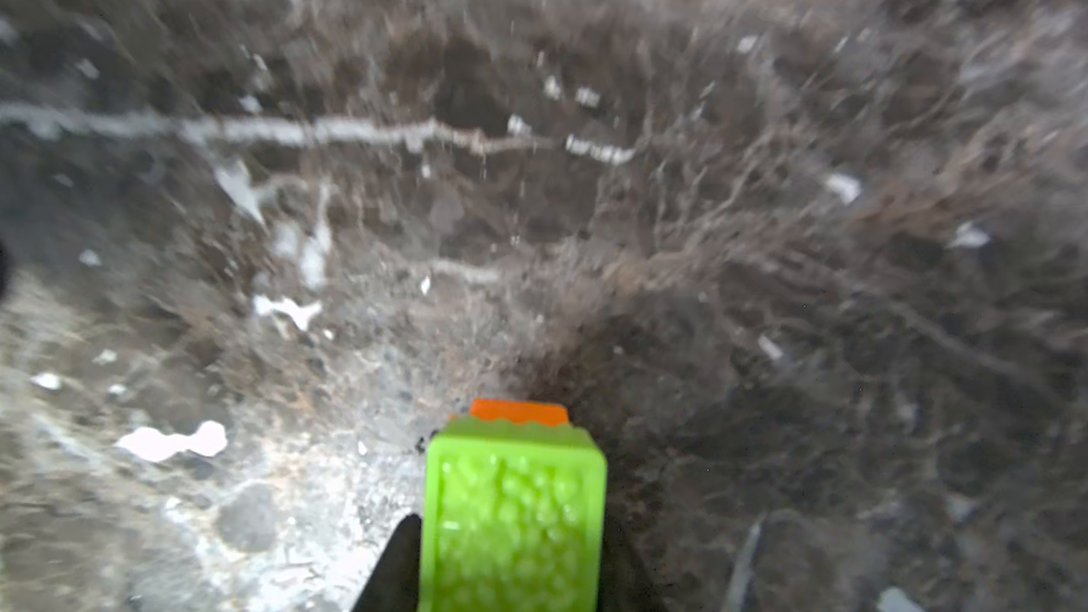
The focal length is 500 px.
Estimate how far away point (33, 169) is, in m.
0.148
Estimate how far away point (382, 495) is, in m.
0.126
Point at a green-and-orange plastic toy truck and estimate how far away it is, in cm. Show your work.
Position in the image: (516, 482)
Edge pixels: (422, 539), (601, 547)
Size in the image = sqrt((601 - 422)^2 + (547 - 539)^2) = 179 px
Real size ≈ 2.5 cm
Distance = focal length * real size / size in the image = 500 * 2.5 / 179 = 7.0 cm
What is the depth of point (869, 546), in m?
0.112
